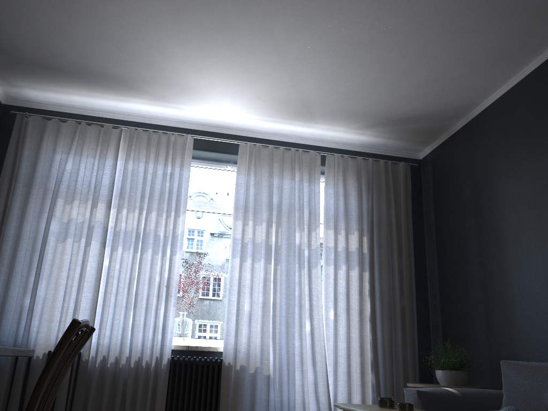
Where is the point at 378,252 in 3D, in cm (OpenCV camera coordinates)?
(102, 39, 465)

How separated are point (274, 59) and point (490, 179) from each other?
6.83 ft

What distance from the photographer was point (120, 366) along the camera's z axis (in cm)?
383

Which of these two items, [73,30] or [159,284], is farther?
[159,284]

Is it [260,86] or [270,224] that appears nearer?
[260,86]

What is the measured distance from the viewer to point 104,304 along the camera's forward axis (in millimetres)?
3937

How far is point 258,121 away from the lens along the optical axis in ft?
15.4

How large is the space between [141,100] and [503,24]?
10.0ft

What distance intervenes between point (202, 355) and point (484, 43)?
339cm

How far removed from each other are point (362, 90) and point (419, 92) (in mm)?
495

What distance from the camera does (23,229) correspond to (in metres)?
4.05

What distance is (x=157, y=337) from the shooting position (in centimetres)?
396

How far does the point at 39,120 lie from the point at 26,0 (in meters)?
1.31

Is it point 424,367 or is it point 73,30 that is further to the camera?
point 424,367

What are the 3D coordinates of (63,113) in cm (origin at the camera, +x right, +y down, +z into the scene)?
(-202, -96, 457)

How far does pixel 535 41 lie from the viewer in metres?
3.42

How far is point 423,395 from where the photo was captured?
123 inches

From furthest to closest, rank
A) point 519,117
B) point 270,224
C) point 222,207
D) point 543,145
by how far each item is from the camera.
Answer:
point 222,207, point 270,224, point 519,117, point 543,145

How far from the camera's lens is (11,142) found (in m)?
4.19

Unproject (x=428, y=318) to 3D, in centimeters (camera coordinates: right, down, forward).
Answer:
(154, 105, 474)

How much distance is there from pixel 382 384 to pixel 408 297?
0.84 meters

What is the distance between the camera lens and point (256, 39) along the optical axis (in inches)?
139

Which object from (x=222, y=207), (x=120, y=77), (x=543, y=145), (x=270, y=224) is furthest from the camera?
(x=222, y=207)
